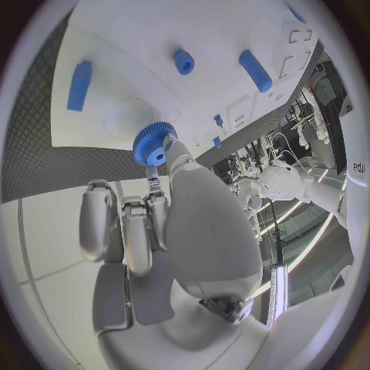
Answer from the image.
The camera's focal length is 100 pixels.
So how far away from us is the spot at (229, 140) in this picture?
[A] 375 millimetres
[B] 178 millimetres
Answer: A
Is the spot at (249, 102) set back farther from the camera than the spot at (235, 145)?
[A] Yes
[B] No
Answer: B
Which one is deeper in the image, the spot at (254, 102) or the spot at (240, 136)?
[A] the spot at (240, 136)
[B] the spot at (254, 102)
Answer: A
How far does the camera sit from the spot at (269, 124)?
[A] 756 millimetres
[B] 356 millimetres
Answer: B
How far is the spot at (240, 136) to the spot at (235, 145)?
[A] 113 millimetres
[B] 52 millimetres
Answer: A
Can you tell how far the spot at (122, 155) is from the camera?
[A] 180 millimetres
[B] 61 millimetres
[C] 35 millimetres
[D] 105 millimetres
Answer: A
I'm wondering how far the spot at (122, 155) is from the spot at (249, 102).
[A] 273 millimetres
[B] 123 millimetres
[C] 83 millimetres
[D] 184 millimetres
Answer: A
